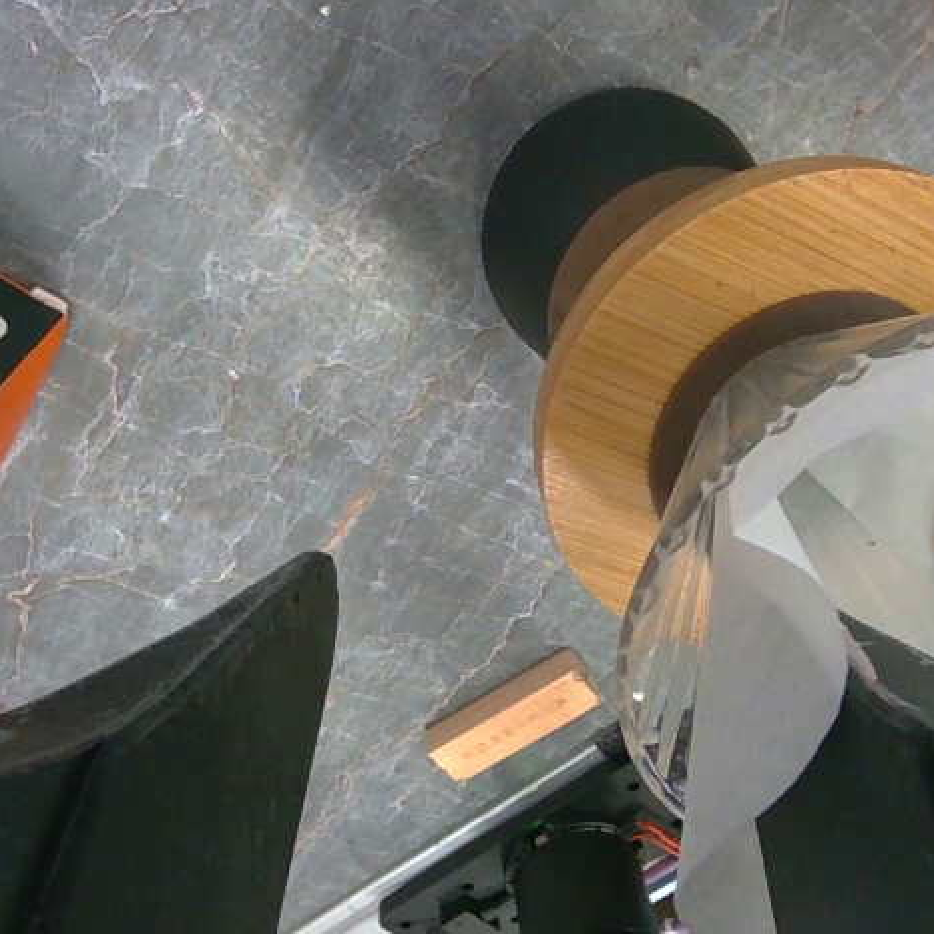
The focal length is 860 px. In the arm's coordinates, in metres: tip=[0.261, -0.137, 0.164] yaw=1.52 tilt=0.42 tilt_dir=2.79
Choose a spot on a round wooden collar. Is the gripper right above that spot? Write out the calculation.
Round wooden collar: at (817, 226)
Going straight down, the gripper lands at: (465, 298)
Offset right in the picture ≈ 0.049 m
Offset up in the picture ≈ 0.055 m
Picture right, in the arm's axes = (cos(yaw), sin(yaw)) = (cos(1.52), sin(1.52)) = (0.051, 0.999)
Picture up, in the arm's axes = (-sin(yaw), cos(yaw)) = (-0.999, 0.051)
Move = offset right × picture right + offset up × picture up = 0.049 × (0.051, 0.999) + 0.055 × (-0.999, 0.051) = (-0.052, 0.052) m
New position = tip + move = (0.261, -0.137) + (-0.052, 0.052) = (0.209, -0.085) m
Length of the move = √((-0.052)² + 0.052²) = 0.074 m
Lined up (within 0.02 m)? 0.074 ≥ 0.02, so no
